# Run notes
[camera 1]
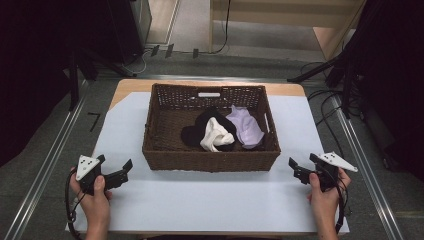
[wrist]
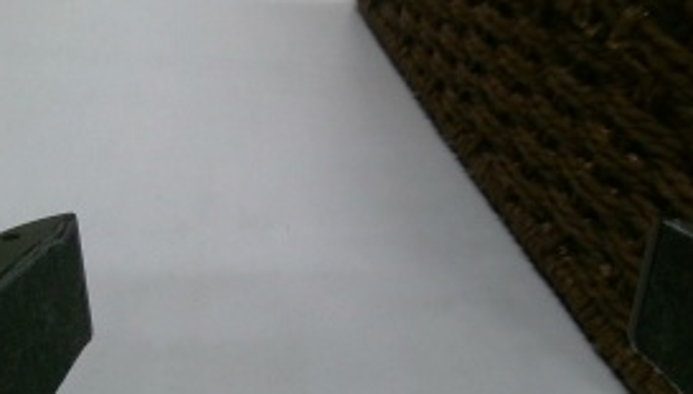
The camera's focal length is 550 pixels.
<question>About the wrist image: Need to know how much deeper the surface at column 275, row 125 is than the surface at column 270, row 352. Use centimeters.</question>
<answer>8.7</answer>
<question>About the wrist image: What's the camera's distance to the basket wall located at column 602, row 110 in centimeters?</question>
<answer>18.0</answer>
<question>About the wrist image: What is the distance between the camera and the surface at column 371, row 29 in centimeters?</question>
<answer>34.0</answer>
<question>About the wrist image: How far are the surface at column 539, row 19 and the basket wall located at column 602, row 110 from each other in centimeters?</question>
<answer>4.4</answer>
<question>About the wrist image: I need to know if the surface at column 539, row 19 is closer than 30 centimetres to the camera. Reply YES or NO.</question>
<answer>YES</answer>
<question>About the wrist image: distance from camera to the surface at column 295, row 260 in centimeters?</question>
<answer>18.8</answer>
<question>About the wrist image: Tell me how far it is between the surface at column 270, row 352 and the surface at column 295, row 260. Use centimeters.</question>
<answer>3.8</answer>
